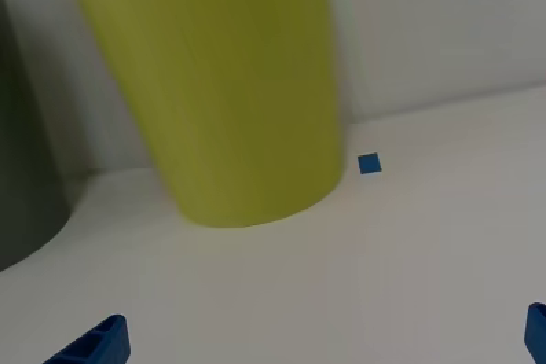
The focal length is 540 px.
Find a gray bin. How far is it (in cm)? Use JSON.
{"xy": [21, 168], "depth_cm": 44.1}
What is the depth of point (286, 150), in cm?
41.4
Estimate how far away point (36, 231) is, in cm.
45.8
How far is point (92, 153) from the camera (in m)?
0.582
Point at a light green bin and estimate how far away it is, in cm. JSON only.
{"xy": [226, 63], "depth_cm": 36.7}
